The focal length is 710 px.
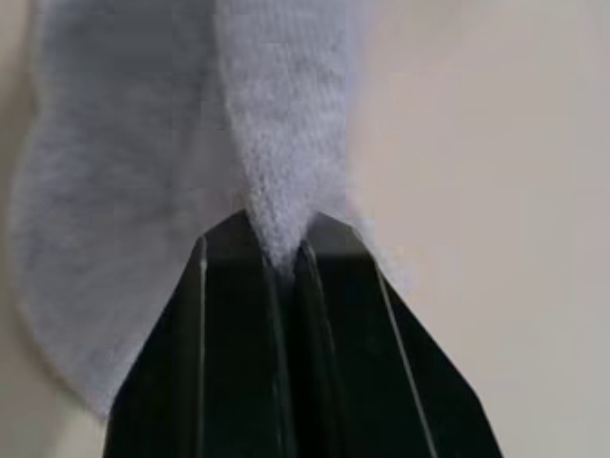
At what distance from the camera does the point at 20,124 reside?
0.413ft

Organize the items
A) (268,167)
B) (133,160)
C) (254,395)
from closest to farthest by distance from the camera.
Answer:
(254,395)
(268,167)
(133,160)

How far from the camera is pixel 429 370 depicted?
0.070m

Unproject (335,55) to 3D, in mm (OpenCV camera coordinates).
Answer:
(5, -27, 110)

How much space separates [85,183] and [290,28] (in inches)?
1.89

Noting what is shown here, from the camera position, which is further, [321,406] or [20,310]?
[20,310]

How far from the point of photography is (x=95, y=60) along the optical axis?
139 millimetres

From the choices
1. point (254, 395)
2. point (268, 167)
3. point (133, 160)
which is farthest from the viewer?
point (133, 160)

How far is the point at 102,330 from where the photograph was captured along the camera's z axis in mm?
120

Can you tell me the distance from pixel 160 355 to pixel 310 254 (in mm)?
20

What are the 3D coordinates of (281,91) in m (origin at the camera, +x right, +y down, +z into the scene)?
(-0.003, -0.020, 0.101)

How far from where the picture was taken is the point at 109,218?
0.126m

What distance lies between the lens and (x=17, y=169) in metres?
0.122

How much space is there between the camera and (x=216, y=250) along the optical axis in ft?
0.255

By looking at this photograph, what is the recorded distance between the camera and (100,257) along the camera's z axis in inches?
4.87

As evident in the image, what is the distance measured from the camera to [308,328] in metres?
0.072

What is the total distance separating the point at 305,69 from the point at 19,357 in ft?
0.208

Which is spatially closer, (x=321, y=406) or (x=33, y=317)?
(x=321, y=406)

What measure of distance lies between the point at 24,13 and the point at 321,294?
99 mm

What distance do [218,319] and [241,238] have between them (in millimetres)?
14

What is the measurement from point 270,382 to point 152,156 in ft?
0.255

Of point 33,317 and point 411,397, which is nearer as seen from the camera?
point 411,397

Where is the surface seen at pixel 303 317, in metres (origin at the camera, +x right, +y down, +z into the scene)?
(0.000, 0.009, 0.073)
